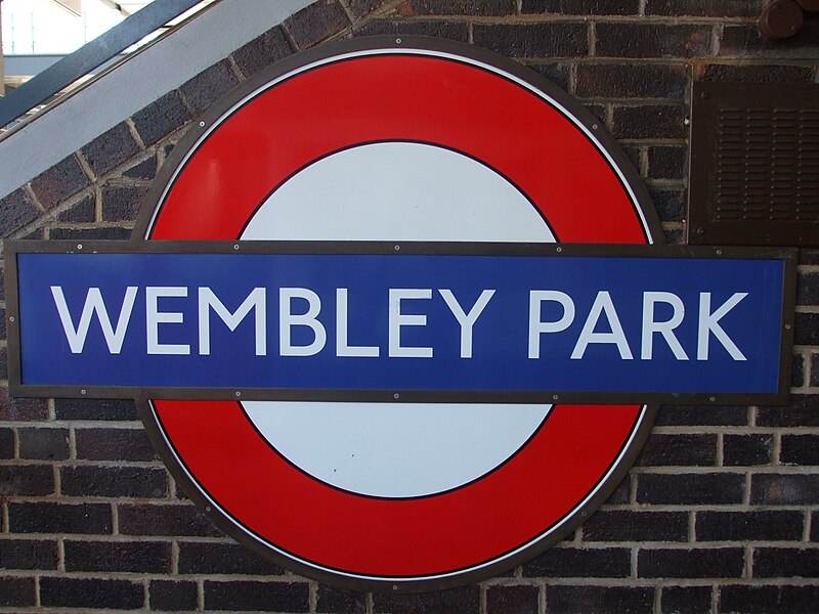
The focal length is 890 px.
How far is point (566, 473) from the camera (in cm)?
174.1
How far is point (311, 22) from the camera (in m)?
1.710
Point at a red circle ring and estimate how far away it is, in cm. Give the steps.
Location: (442, 119)
Opposite edges: (397, 41), (401, 585)
Size in pixels = sqrt((401 - 397)^2 + (585 - 41)^2) = 544 px
Physical size ≈ 105.3 cm
Distance = focal length * physical size / size in pixels = 890 * 105.3 / 544 = 172.3 cm
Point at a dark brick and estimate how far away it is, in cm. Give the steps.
Location: (533, 39)
Opposite edges: (472, 37), (588, 41)
Size in pixels = sqrt((588 - 472)^2 + (41 - 37)^2) = 116 px
Physical size ≈ 22.0 cm
Distance = focal length * physical size / size in pixels = 890 * 22.0 / 116 = 168.8 cm
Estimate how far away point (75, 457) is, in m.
1.796
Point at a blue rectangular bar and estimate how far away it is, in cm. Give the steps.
Location: (403, 320)
Opposite edges: (23, 320), (778, 326)
Size in pixels = sqrt((778 - 23)^2 + (326 - 320)^2) = 755 px
Physical size ≈ 145.4 cm
Distance = focal length * physical size / size in pixels = 890 * 145.4 / 755 = 171.4 cm
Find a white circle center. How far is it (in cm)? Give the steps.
Location: (397, 215)
Opposite edges: (394, 494), (397, 141)
Size in pixels = sqrt((397 - 394)^2 + (494 - 141)^2) = 353 px
Physical size ≈ 68.0 cm
Distance = focal length * physical size / size in pixels = 890 * 68.0 / 353 = 171.4 cm
